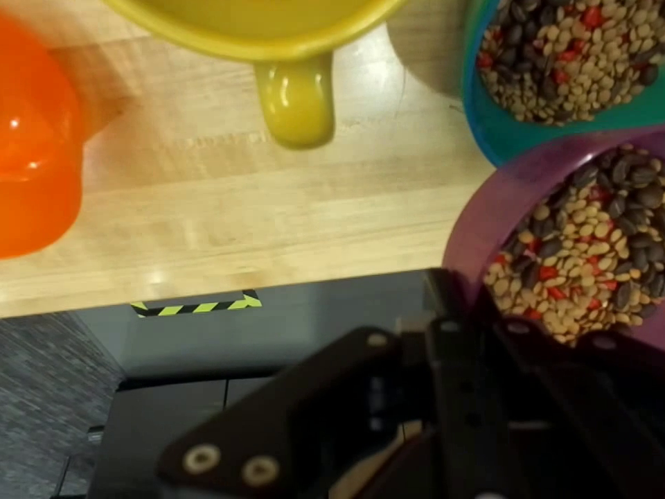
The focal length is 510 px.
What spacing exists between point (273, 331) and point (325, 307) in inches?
11.53

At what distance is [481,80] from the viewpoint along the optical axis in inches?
8.23

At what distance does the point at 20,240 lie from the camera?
0.244 metres

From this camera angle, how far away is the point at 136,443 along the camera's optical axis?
2.233 m

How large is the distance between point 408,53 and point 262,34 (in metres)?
0.121

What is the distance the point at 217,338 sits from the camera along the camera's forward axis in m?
2.330

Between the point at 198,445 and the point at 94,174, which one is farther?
the point at 94,174

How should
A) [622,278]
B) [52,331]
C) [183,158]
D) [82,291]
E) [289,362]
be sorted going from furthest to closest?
[289,362] > [52,331] > [82,291] > [183,158] > [622,278]

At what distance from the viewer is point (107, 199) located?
282mm

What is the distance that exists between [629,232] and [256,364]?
7.927 feet

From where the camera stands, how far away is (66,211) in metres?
0.229

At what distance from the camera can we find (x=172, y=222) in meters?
0.296

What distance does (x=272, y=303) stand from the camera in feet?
7.082

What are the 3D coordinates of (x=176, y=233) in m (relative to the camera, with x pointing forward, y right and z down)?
(0.302, -0.090, -0.009)

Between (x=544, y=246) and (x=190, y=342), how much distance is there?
2316 mm

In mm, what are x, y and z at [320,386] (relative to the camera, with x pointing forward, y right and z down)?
(102, -2, 27)

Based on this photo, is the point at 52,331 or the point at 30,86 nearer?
the point at 30,86
